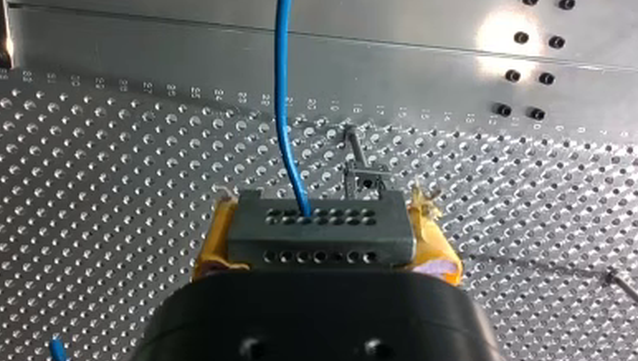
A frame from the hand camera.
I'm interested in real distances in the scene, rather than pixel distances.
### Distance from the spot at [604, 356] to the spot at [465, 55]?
about 38.2 cm

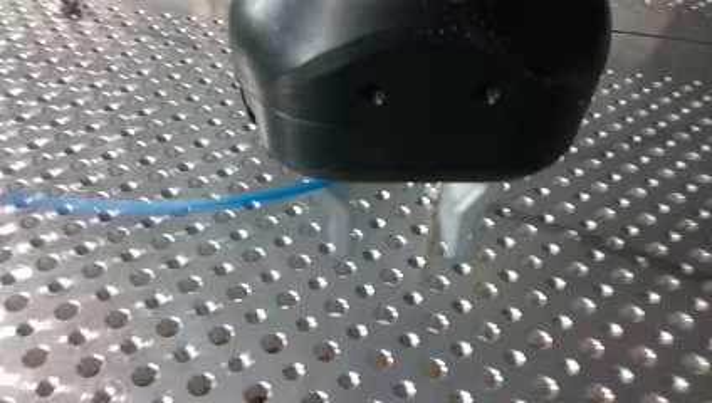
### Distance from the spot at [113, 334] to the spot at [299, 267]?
about 7.5 cm

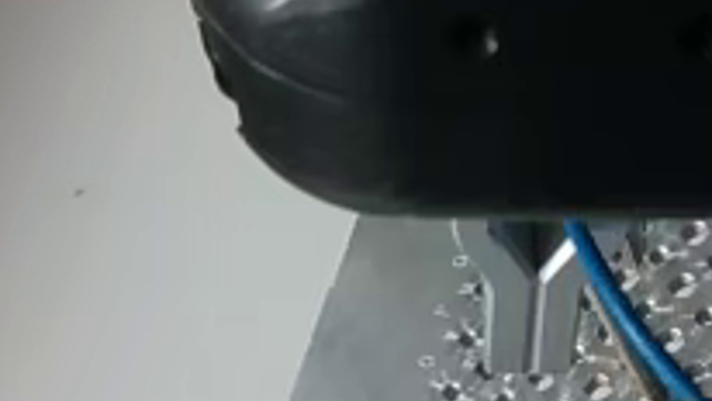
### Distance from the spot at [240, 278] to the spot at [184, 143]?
about 24.2 cm

